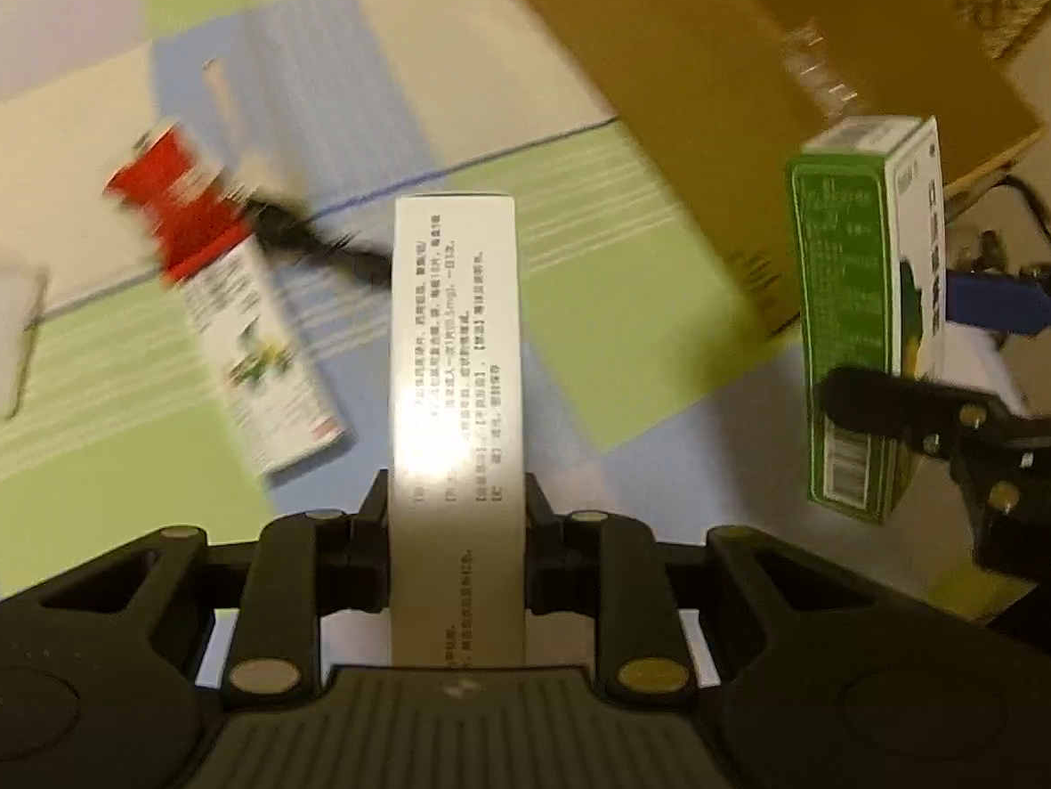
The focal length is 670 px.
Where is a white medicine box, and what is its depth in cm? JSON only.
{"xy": [456, 382], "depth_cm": 12.1}
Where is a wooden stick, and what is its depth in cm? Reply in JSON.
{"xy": [224, 101], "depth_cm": 36.2}
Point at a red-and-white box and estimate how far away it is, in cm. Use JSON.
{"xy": [229, 292], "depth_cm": 28.9}
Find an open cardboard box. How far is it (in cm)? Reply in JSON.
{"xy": [723, 53], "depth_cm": 28.1}
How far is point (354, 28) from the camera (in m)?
0.398
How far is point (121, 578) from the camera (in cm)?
8.3
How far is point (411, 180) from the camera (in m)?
0.356
